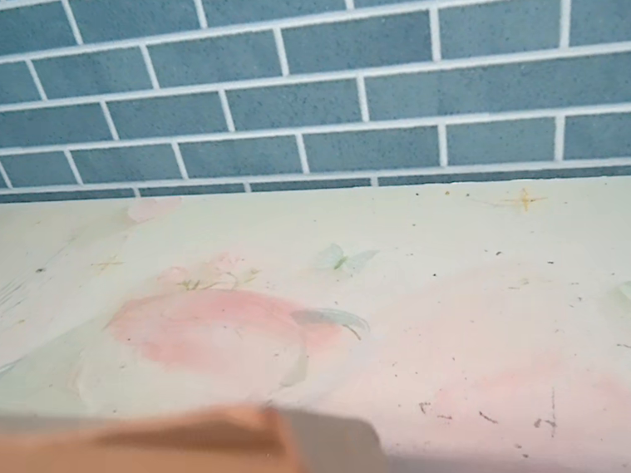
**Question:** For this image, determine the depth of the spot at pixel 79,30. Give it in mm. Number only.
**Answer:** 537

**Question:** how far is it the spot at pixel 464,154 to the spot at pixel 225,362
Give it in mm. Number only.
**Answer:** 270

**Question:** Between the spot at pixel 464,154 and the spot at pixel 225,362, which is nearer the lens?
**Answer:** spot at pixel 225,362

**Question:** which one is more distant the spot at pixel 160,181 or the spot at pixel 506,456
**Answer:** spot at pixel 160,181

**Question:** how far is it the spot at pixel 79,30 to the spot at pixel 160,181
Give it in mm. Number only.
**Answer:** 143

**Question:** 330 mm — is the spot at pixel 432,191 closer than that to the camera? (yes/no)
**Answer:** No

**Question:** Find the distance between the spot at pixel 443,19 and the camera. Give it in mm. Number only.
**Answer:** 438

**Question:** how far between the spot at pixel 432,191 and the spot at pixel 506,456
Give it in mm. Number only.
**Answer:** 267

